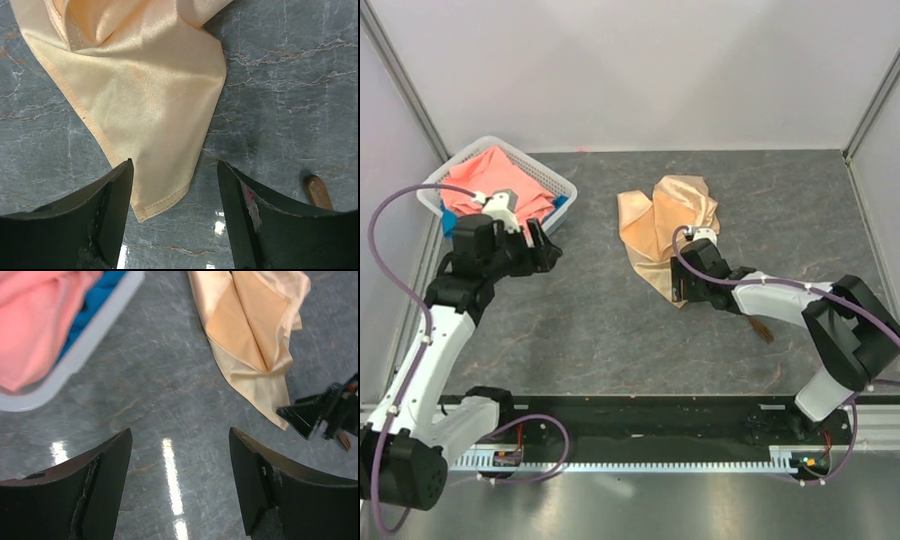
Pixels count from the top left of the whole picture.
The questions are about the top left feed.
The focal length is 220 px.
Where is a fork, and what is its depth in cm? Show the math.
Position in the image: (317, 192)
Endpoints: (308, 198), (326, 189)
Span in the image = √((326 − 308)² + (198 − 189)²) = 20 px
True span ≈ 1.2 cm
Distance = focal length × true span / span in the image = 220 × 1.2 / 20 = 13.2 cm
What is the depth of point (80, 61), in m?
0.157
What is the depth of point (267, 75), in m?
0.143
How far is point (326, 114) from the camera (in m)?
0.142
